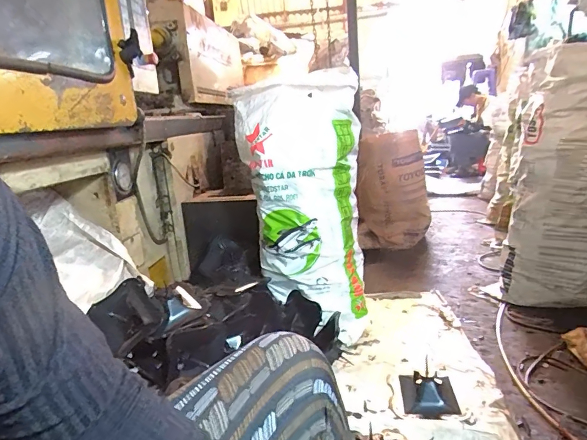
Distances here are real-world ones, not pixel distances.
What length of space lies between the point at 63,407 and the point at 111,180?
1.175m

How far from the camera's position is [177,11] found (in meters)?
2.087

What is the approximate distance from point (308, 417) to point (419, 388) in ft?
2.276

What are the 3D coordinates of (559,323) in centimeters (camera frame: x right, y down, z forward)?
(91.2, 35.4, 137.1)

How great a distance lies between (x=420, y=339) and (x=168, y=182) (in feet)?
3.732

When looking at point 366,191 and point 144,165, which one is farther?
point 366,191

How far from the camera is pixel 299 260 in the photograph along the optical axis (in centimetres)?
131.4

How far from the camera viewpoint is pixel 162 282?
1.611 meters

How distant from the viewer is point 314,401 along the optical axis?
1.457 feet

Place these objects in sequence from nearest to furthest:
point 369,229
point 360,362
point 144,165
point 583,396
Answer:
point 583,396
point 360,362
point 144,165
point 369,229

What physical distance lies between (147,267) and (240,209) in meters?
0.406

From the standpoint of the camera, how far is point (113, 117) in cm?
115.3

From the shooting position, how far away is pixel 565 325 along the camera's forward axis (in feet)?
4.447

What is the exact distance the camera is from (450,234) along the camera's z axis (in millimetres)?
2449

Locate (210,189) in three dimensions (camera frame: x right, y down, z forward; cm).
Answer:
(-40.8, -15.0, 196.0)

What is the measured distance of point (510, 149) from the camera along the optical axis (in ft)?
7.718

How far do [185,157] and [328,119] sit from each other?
77.5 centimetres

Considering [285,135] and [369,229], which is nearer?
[285,135]

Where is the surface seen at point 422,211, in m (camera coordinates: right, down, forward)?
(0.705, -0.047, 2.188)

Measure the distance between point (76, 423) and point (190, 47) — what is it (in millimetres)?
2212

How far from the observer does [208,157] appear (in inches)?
79.14

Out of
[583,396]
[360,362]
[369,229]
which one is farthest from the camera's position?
[369,229]

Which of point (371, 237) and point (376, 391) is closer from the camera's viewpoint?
point (376, 391)
